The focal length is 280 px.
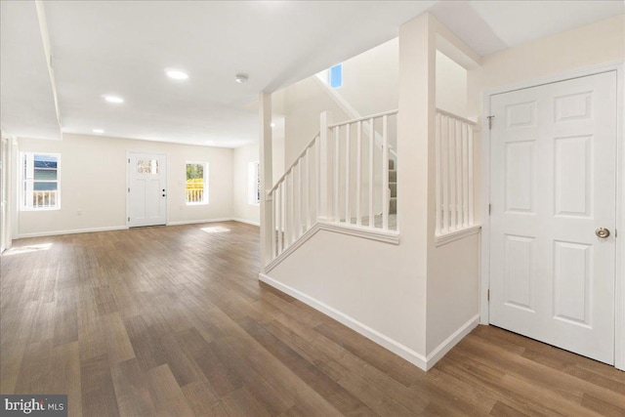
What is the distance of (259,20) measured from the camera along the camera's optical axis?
1.96 meters

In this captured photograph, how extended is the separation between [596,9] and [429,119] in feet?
4.05

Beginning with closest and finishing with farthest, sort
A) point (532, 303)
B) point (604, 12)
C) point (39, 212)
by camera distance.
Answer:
point (604, 12)
point (532, 303)
point (39, 212)

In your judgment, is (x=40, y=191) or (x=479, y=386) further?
(x=40, y=191)

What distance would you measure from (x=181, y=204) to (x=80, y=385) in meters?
7.16

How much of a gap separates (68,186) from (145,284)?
513cm

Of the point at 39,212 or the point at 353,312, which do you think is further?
the point at 39,212

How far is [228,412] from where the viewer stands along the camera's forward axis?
1.46 metres

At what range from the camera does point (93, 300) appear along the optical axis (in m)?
2.88

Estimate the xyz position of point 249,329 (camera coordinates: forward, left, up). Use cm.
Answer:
(231, 52, -100)

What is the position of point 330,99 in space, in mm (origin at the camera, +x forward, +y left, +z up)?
(4246, -274, 1662)

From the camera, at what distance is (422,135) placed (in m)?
1.81

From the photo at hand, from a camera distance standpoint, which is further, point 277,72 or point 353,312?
point 277,72

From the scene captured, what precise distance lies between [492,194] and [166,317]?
303 centimetres

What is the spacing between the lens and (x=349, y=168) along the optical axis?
2.40 m

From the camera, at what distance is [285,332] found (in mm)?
2268

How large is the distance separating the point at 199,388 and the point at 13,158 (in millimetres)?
6915

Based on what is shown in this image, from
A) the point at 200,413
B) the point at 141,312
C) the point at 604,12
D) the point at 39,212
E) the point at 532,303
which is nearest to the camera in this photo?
the point at 200,413

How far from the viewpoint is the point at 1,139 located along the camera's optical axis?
4.51 meters

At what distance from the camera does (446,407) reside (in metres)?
1.49

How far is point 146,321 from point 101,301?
0.84m

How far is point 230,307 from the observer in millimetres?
2730

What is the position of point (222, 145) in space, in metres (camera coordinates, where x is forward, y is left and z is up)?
(8.38, 2.71, 1.90)
